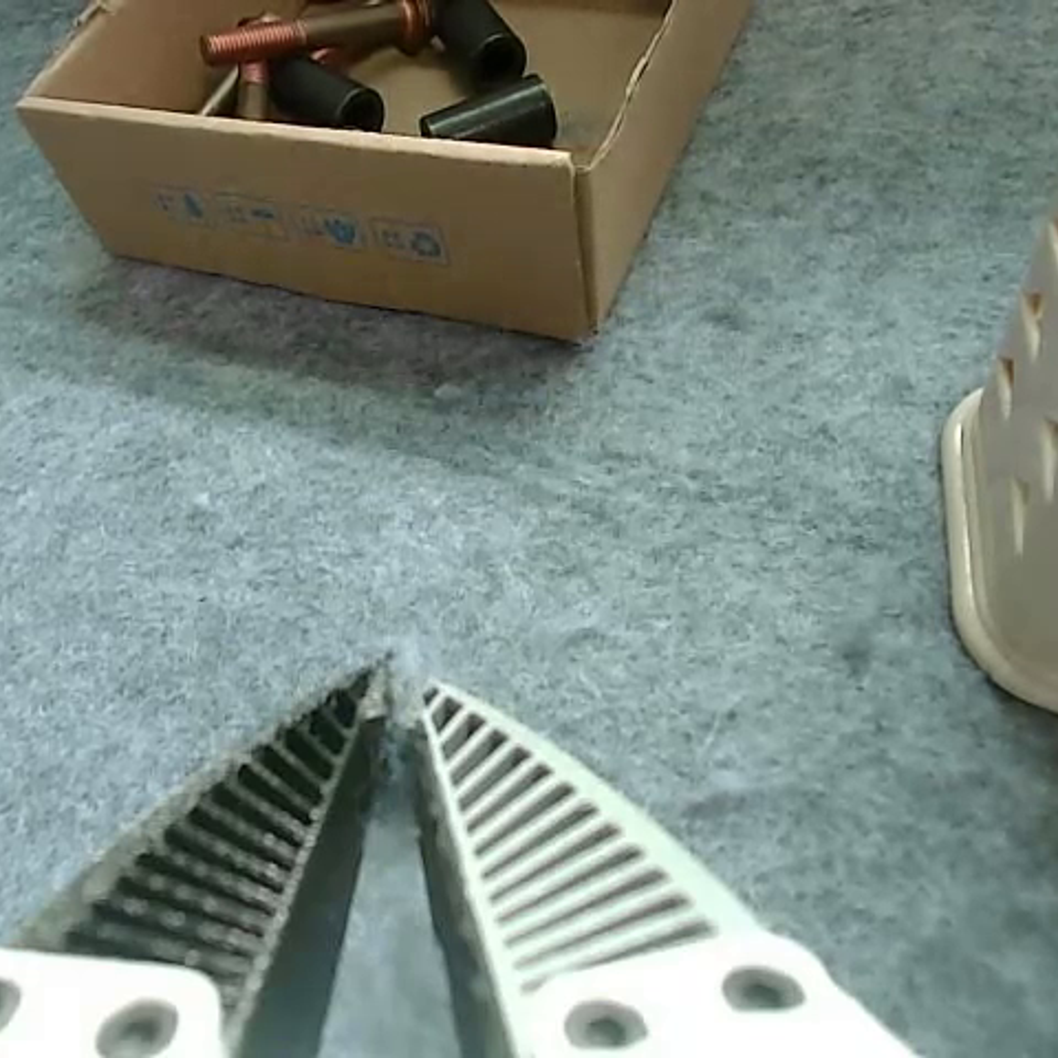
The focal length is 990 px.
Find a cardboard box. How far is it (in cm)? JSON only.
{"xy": [366, 210], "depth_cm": 22.7}
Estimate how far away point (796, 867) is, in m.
0.166
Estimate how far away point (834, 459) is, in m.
0.207
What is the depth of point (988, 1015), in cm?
15.0
